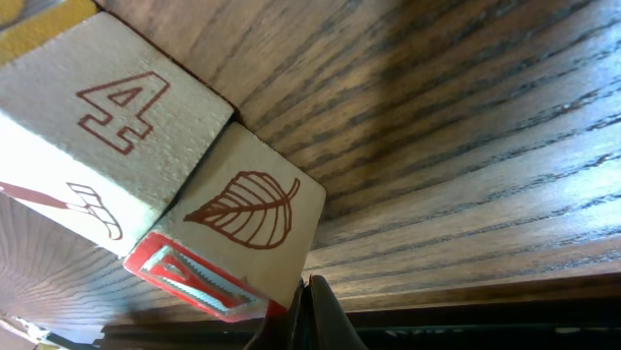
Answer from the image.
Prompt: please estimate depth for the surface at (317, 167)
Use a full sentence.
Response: By my estimate, the surface at (317, 167) is 75 mm from the camera.

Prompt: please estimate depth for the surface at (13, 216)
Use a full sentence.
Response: By my estimate, the surface at (13, 216) is 168 mm from the camera.

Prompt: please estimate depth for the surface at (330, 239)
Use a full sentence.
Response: By my estimate, the surface at (330, 239) is 96 mm from the camera.

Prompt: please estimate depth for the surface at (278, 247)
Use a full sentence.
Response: By my estimate, the surface at (278, 247) is 66 mm from the camera.

